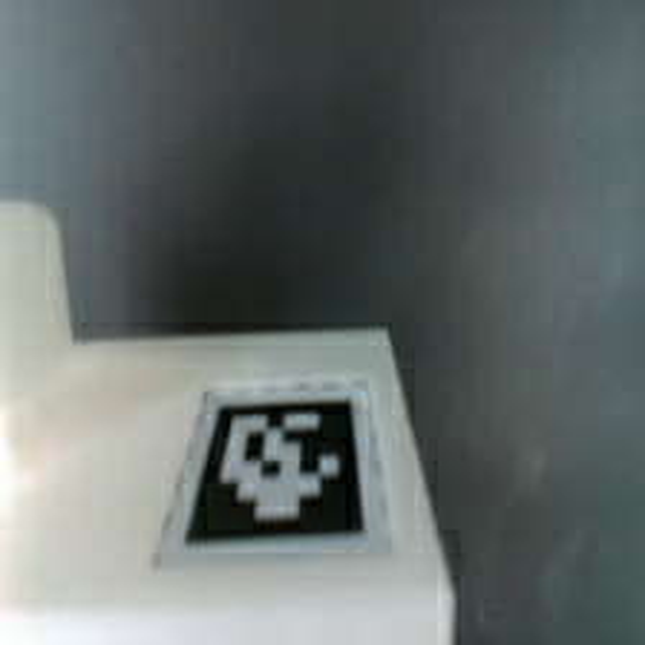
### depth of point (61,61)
12.3cm

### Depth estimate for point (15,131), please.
12.5cm

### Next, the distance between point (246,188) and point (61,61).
5.2cm

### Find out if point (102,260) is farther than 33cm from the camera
no

